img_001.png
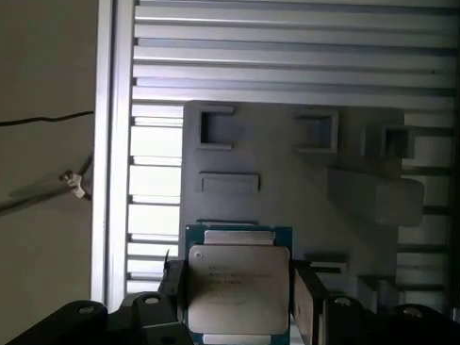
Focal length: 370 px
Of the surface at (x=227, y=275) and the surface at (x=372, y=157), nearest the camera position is the surface at (x=227, y=275).
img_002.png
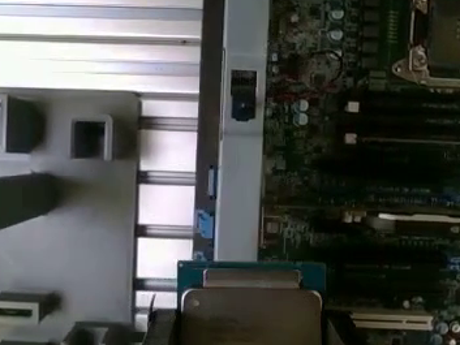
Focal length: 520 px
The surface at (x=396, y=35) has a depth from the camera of 35.0 cm.
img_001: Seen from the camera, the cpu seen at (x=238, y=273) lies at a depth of 15.8 cm.
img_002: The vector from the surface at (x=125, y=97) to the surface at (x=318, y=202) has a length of 15.5 cm.
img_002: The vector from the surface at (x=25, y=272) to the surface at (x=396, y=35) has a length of 31.0 cm.
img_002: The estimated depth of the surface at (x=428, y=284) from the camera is 35.8 cm.
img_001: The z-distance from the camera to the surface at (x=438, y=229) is 38.8 cm.
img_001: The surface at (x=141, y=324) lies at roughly 10.3 cm from the camera.
